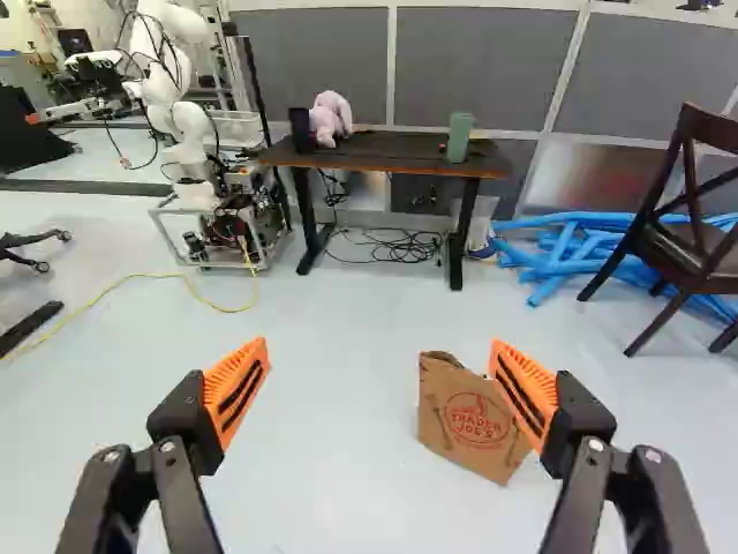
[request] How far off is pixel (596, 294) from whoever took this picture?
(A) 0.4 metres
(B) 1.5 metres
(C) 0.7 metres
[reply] B
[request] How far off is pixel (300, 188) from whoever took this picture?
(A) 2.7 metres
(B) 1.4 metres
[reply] B
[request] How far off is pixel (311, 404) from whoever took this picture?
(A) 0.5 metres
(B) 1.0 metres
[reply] B
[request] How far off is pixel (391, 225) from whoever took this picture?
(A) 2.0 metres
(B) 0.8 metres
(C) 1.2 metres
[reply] A
